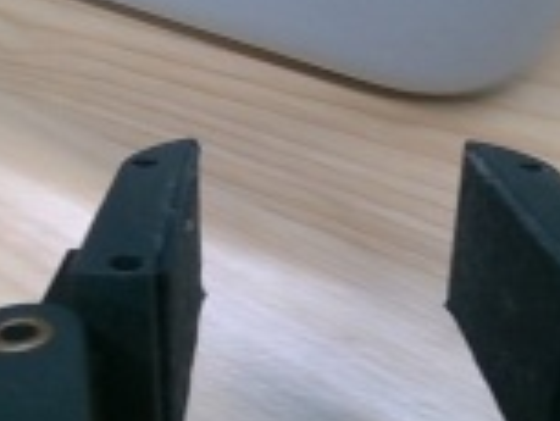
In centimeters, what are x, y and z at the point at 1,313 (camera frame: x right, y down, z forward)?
(-2.5, 0.9, 7.2)

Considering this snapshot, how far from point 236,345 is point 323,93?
2.42 inches

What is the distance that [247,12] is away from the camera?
0.163m

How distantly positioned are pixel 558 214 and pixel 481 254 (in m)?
0.014

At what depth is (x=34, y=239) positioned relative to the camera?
144 mm

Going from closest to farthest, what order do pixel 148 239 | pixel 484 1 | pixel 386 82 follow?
pixel 148 239 < pixel 484 1 < pixel 386 82

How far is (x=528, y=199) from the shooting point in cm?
8.7

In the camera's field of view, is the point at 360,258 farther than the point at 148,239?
Yes

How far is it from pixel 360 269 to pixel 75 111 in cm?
6.8

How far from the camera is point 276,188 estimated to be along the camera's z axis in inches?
6.04

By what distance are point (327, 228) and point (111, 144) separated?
0.047 m

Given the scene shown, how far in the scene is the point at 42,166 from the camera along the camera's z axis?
0.505ft

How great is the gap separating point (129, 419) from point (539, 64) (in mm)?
136

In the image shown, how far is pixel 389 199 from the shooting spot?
0.502ft

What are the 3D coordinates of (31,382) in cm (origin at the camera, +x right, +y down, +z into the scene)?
(-2.0, 1.4, 6.3)

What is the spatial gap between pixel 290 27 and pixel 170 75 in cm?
2.9

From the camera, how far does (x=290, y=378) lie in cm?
13.1

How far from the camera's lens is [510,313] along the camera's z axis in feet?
0.286

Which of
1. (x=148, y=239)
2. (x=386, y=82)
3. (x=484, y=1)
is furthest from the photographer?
(x=386, y=82)

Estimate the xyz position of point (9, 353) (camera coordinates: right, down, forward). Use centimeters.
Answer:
(-2.3, 1.2, 6.7)

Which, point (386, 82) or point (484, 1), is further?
point (386, 82)

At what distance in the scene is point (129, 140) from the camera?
15.9 cm

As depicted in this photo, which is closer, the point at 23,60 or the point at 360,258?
the point at 360,258
